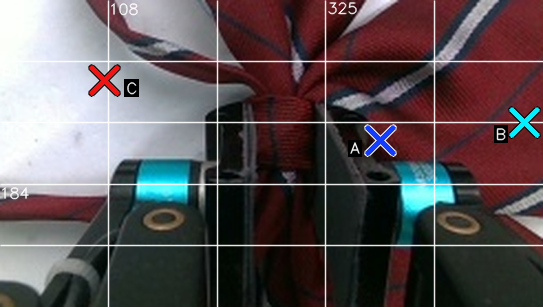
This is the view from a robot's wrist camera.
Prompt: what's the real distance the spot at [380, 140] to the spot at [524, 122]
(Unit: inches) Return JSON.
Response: {"estimate_in": 1}

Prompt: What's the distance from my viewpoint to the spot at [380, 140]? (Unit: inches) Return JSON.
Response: {"estimate_in": 4}

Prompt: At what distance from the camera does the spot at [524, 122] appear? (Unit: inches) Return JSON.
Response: {"estimate_in": 4}

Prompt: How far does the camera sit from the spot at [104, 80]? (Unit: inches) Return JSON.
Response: {"estimate_in": 5}

